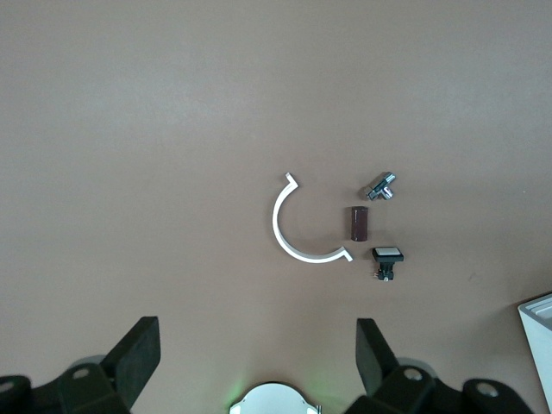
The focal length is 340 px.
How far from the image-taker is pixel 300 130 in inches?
23.49

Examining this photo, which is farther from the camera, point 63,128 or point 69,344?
point 69,344

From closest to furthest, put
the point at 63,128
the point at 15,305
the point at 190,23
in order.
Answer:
the point at 190,23 → the point at 63,128 → the point at 15,305

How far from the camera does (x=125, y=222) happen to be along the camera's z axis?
25.12 inches

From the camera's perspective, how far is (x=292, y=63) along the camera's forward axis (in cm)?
57.2

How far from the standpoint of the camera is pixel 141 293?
0.67 metres

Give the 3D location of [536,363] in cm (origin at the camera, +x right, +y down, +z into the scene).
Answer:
(51.8, 30.8, 66.8)

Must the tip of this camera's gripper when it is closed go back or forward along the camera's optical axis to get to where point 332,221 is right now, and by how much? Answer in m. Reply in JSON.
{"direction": "forward", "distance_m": 0.468}

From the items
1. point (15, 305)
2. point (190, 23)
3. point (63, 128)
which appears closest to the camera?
point (190, 23)

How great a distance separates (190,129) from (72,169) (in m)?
0.23

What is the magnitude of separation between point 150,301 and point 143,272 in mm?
64

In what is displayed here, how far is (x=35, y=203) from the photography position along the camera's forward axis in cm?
63.1

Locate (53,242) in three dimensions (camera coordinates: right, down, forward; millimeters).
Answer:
(-442, 63, 649)

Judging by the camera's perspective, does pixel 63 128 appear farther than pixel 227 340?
No

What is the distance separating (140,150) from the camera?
60.7cm

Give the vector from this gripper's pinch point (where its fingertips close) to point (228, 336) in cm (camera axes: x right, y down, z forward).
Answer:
(-9.2, 19.8, 52.5)

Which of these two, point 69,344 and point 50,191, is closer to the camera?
point 50,191

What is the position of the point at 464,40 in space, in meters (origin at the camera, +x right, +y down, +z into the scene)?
(0.314, -0.287, 0.560)

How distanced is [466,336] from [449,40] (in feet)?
1.86

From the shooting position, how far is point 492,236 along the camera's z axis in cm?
63.5

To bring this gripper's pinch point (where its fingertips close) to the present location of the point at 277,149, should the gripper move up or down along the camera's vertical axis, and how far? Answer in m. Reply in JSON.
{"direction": "up", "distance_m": 0.172}

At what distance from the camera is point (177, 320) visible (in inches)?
26.86

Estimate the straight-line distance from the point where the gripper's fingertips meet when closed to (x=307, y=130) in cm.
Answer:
48.2

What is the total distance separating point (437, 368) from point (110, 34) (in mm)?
898

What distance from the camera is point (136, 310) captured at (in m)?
0.68

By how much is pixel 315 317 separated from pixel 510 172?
458 mm

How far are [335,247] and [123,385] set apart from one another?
55.0cm
